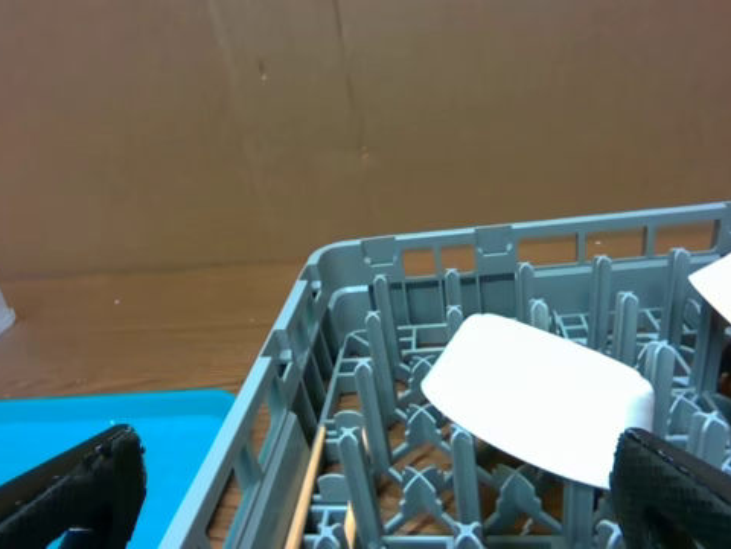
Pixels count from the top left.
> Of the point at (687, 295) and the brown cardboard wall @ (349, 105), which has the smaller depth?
point at (687, 295)
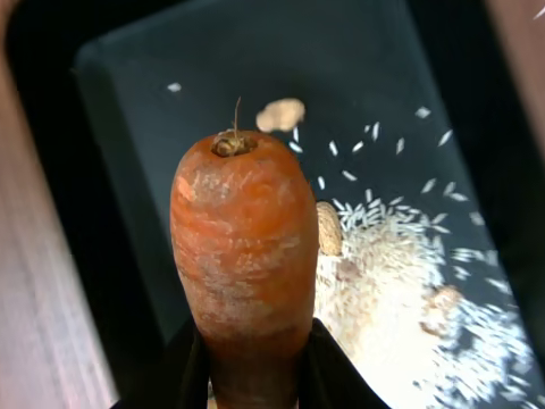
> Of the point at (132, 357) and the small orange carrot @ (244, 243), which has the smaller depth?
small orange carrot @ (244, 243)
